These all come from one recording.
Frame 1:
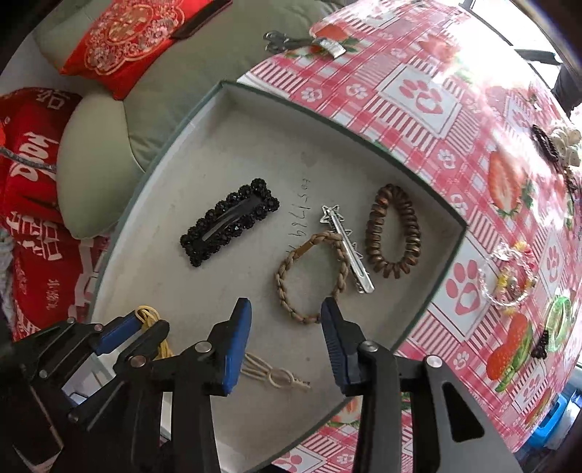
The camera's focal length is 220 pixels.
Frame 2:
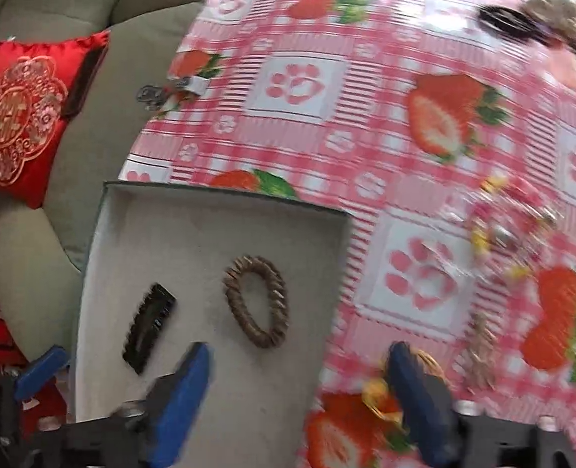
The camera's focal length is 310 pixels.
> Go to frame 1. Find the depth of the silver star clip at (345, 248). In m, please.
0.143 meters
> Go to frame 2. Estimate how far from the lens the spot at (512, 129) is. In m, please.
0.180 meters
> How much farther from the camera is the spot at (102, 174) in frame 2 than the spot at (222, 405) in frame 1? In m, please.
0.265 meters
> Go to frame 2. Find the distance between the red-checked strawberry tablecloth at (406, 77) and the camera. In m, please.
0.211 meters
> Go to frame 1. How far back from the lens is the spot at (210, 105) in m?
0.148 meters
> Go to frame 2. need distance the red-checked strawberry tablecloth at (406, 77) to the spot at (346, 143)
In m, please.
0.080 meters
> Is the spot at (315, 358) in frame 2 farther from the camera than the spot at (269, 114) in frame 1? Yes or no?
yes
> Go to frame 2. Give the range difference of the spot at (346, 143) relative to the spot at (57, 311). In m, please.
-0.189 meters
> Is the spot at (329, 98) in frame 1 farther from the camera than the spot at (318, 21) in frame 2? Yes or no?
no
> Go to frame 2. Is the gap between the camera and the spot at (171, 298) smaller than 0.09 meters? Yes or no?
no
